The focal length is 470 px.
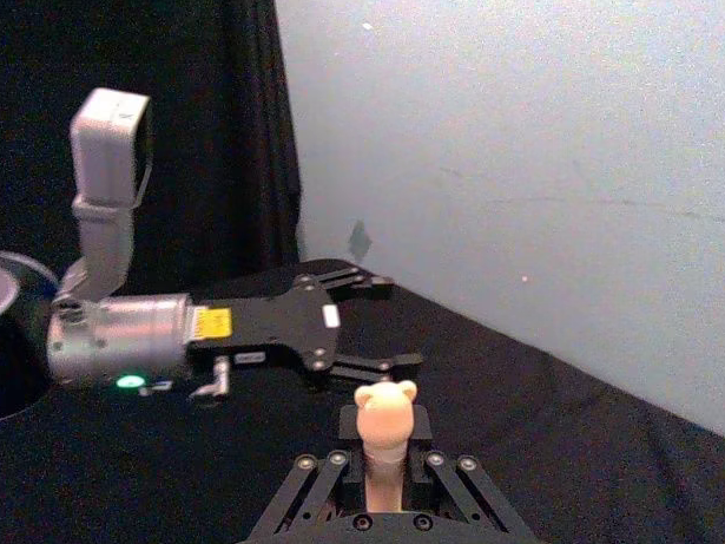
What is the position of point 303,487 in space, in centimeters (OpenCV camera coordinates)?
(-1.5, 5.6, 12.1)

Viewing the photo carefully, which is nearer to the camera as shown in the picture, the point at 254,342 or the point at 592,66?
the point at 254,342

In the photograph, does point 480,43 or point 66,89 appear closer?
point 480,43

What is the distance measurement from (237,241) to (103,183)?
74.6cm

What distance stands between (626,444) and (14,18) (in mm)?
935

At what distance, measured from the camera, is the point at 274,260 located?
3.091 feet

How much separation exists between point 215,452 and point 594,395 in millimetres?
347

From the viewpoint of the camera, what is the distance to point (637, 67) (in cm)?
37.8

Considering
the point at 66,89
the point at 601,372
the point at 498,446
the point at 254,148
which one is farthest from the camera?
the point at 254,148

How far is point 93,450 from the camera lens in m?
0.39

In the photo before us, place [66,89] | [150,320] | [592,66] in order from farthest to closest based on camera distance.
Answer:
[66,89]
[592,66]
[150,320]

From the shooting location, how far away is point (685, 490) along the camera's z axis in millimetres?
329

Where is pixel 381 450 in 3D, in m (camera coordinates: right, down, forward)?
(0.006, 0.053, 0.137)

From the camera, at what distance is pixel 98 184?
202 millimetres

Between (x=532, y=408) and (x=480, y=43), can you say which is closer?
(x=532, y=408)

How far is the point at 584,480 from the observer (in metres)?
0.34

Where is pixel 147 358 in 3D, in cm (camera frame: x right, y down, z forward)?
(-12.9, 5.2, 27.7)

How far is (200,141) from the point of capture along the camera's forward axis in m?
0.85

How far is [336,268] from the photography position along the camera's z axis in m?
0.80

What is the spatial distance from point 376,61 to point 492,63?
0.21 metres

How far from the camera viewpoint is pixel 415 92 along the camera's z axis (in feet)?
1.96

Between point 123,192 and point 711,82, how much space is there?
40.2 centimetres

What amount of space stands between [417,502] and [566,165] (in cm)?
40.5
